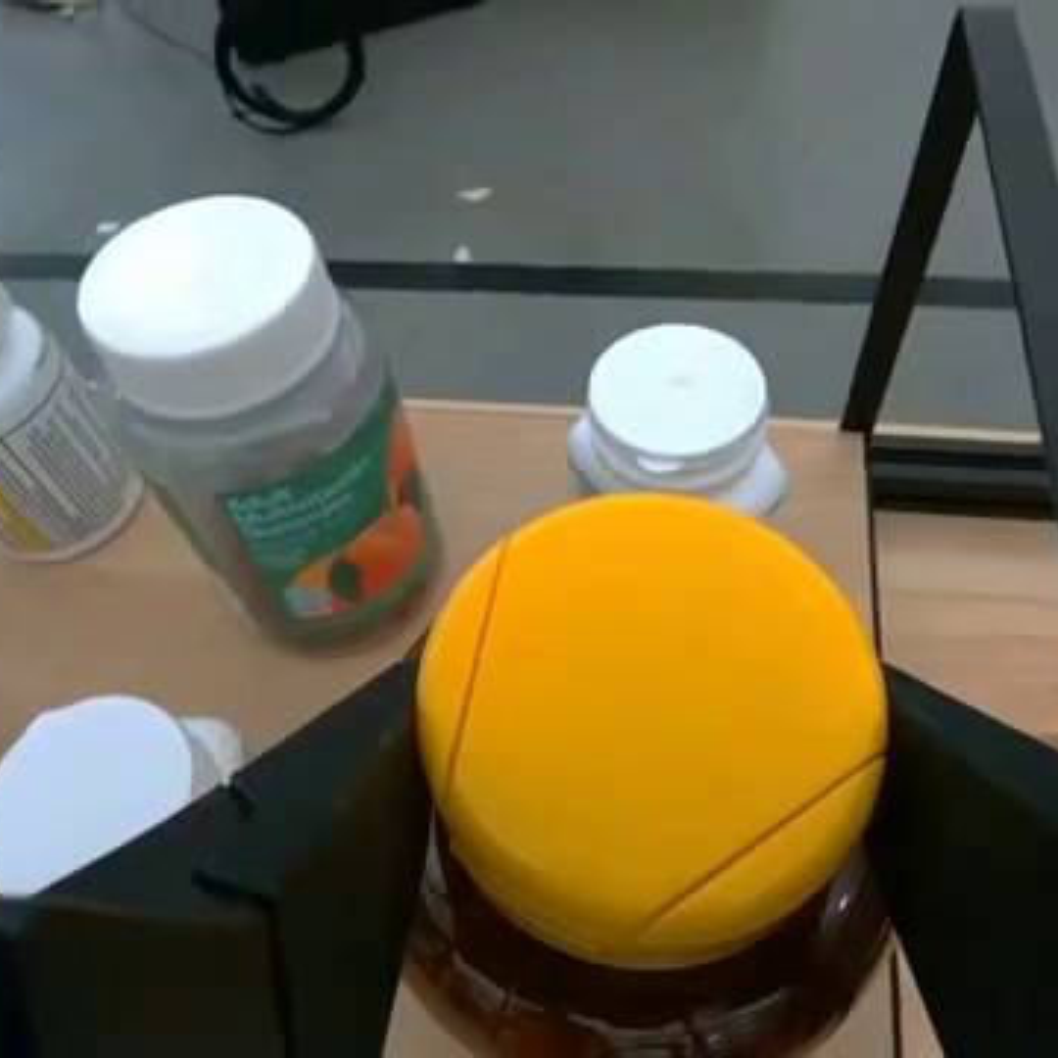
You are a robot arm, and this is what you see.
where is the green label relative to the camera? answer as x, y, z in cm, using x right, y down, z forward. (-5.4, -0.3, 22.5)
x, y, z in cm of the small white bottle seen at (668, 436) relative to the camera (x right, y down, z forward)? (2.3, -2.1, 20.2)
